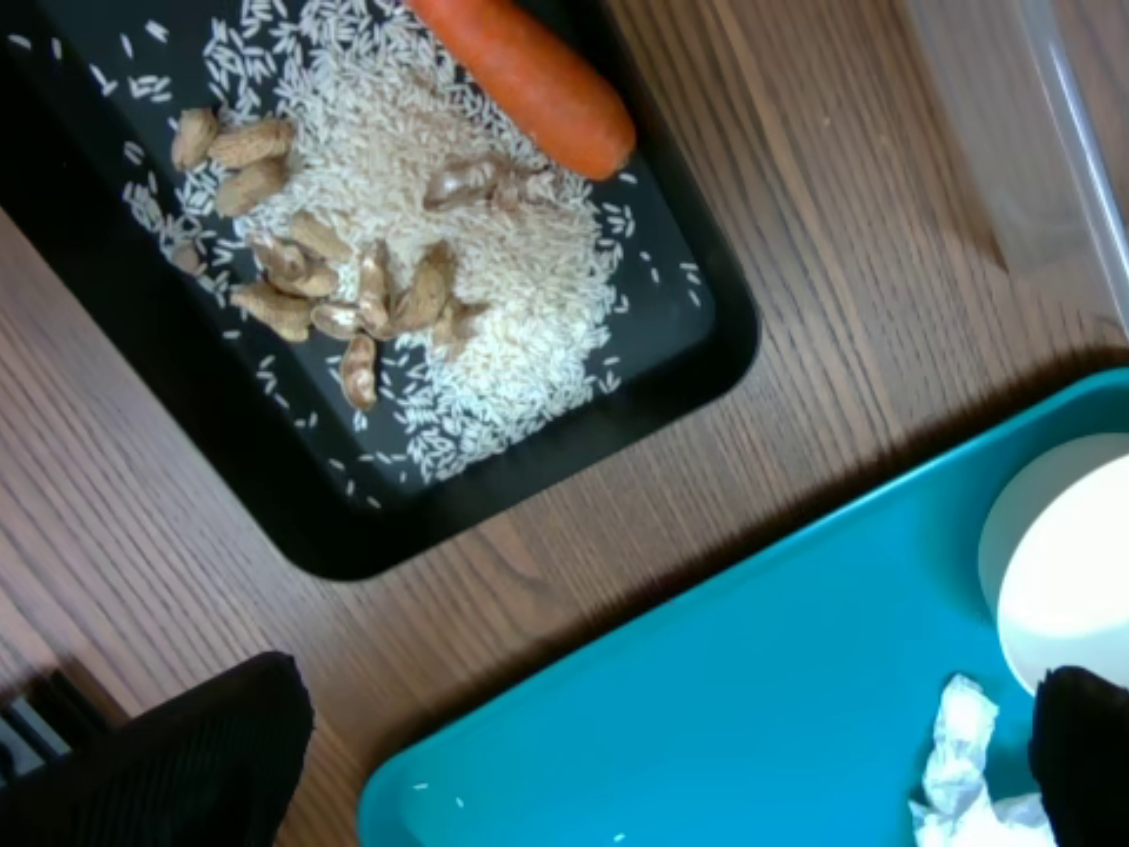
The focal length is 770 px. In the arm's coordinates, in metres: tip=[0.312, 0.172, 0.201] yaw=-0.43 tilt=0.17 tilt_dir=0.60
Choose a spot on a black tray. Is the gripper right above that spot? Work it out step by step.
Black tray: pixel (19, 109)
Where the gripper would land: (625, 347)
Error right in the picture ≈ -0.195 m
Error up in the picture ≈ 0.081 m
Picture right, in the arm's axes = (cos(yaw), sin(yaw)) = (cos(-0.43), sin(-0.43)) = (0.909, -0.417)
Picture up, in the arm's axes = (-sin(yaw), cos(yaw)) = (0.417, 0.909)
Move = error right × picture right + error up × picture up = -0.195 × (0.909, -0.417) + 0.081 × (0.417, 0.909) = (-0.143, 0.155) m
New position = tip + move = (0.312, 0.172) + (-0.143, 0.155) = (0.169, 0.327) m
Distance to move = √((-0.143)² + 0.155²) = 0.211 m
Lined up (within 0.02 m)? 0.211 ≥ 0.02, so no
